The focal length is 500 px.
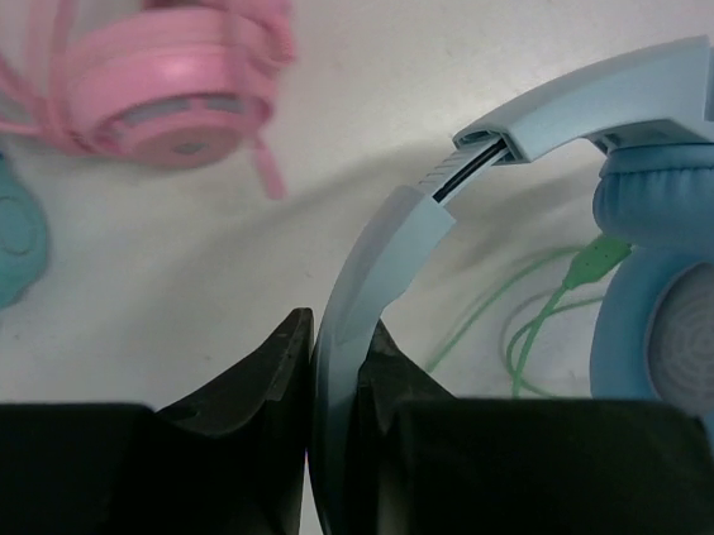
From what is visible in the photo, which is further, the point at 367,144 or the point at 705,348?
the point at 367,144

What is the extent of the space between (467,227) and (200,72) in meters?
0.18

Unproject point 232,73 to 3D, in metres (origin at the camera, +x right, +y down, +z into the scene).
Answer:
(-0.054, -0.084, 0.212)

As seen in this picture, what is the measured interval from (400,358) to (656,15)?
316 millimetres

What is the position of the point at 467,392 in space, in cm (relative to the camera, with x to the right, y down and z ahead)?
(7.5, 8.5, 33.7)

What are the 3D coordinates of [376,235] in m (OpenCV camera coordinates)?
(0.004, -0.007, 0.113)

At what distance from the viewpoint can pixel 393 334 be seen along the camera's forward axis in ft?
1.07

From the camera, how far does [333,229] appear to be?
1.033ft

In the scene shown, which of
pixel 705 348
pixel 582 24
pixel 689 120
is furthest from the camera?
pixel 582 24

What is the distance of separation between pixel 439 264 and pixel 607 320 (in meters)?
0.12

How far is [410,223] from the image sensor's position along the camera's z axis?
108mm

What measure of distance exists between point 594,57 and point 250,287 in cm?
25.9

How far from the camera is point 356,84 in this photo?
11.83 inches

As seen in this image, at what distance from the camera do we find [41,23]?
284 millimetres

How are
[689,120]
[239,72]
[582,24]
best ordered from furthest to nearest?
1. [582,24]
2. [239,72]
3. [689,120]

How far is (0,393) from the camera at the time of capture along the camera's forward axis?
324 mm

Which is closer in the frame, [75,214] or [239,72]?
[239,72]

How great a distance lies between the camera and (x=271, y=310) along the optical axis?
322 mm

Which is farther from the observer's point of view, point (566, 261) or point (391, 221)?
point (566, 261)

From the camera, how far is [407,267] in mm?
110

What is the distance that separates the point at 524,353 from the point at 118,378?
0.27 meters

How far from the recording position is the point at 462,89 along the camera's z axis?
0.996 feet

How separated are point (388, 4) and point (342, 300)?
0.803 ft
